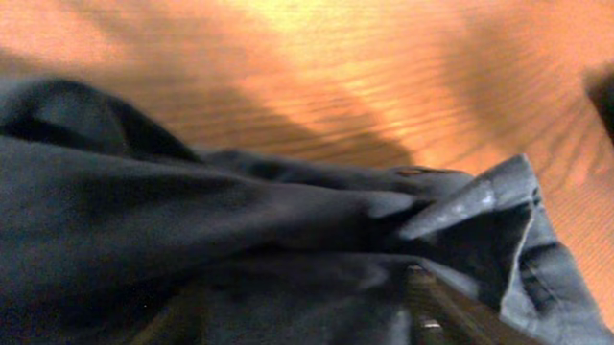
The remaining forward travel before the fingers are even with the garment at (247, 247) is 2.6 centimetres.
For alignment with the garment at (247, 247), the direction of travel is left.
